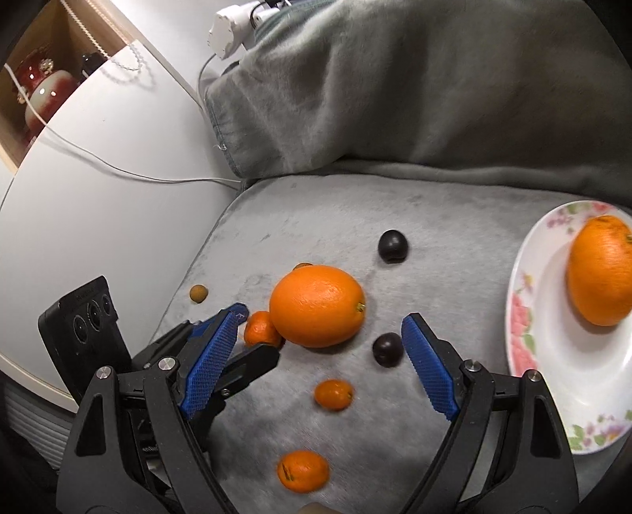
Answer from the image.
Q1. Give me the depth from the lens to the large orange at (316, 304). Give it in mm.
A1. Roughly 161 millimetres from the viewpoint.

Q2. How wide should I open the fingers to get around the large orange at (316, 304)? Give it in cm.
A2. 7.3 centimetres

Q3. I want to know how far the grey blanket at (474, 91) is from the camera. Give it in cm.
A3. Close to 13.1 centimetres.

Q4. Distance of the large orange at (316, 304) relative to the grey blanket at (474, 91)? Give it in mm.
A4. Just about 205 millimetres.

